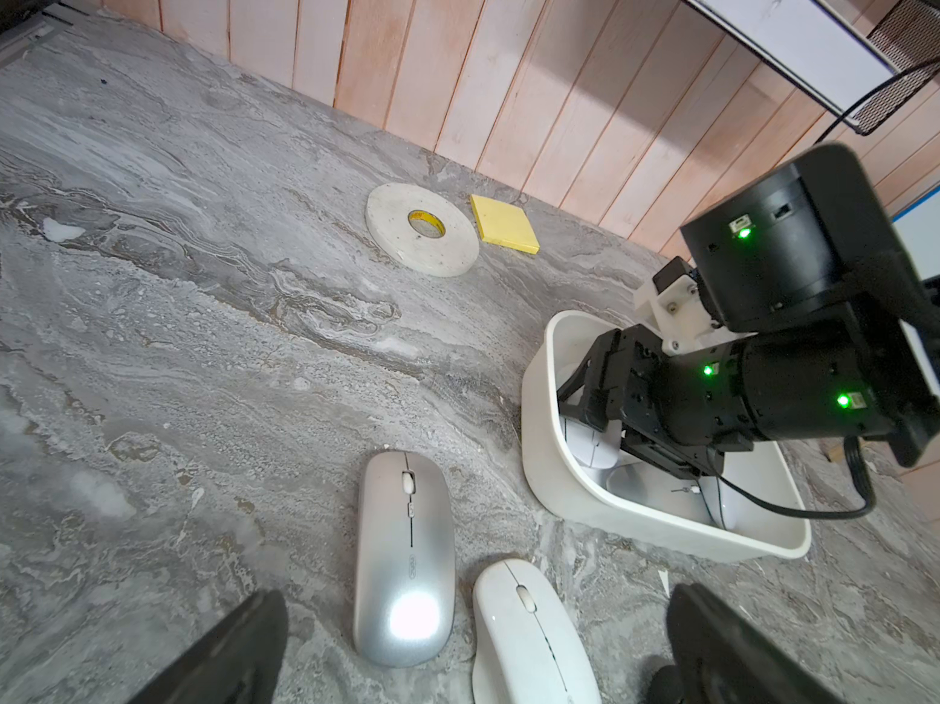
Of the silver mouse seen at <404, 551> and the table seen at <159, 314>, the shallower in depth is the silver mouse.
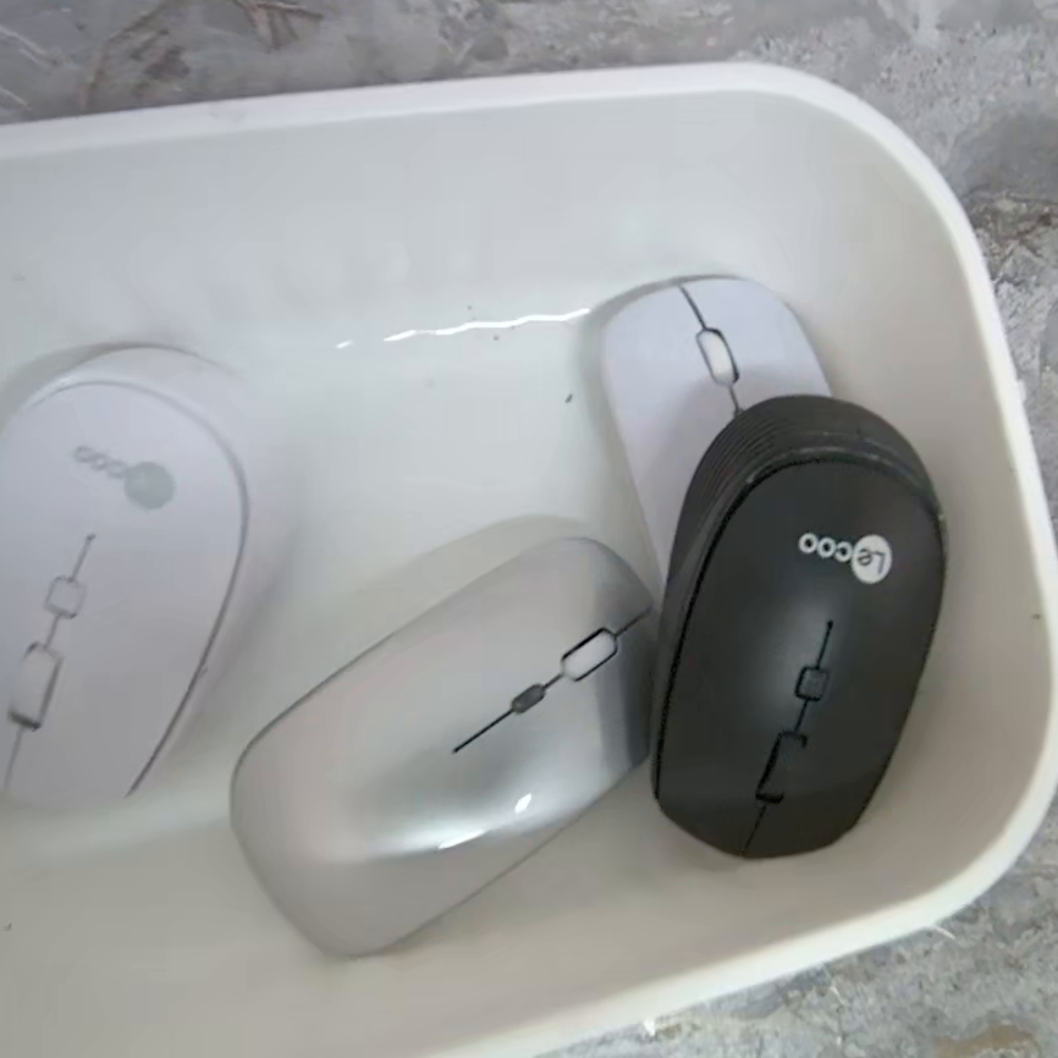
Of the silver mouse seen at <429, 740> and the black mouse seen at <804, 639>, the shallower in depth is the black mouse.
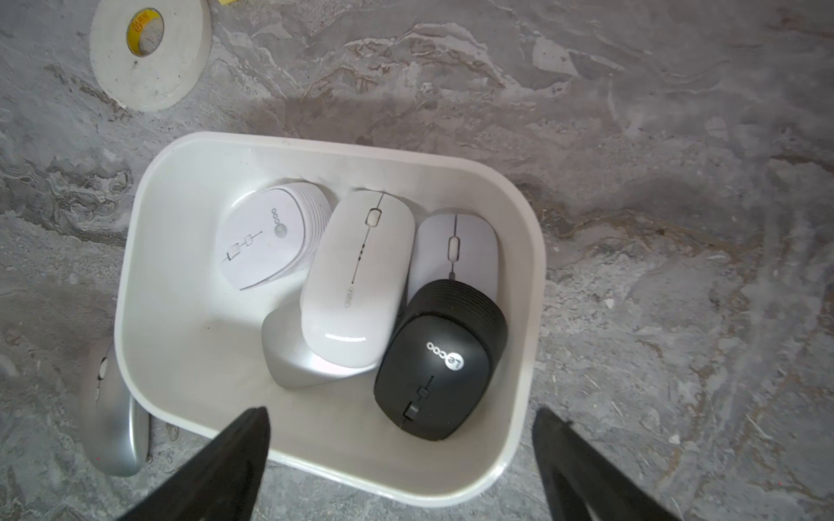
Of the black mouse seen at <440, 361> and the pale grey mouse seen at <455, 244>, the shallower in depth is the black mouse.
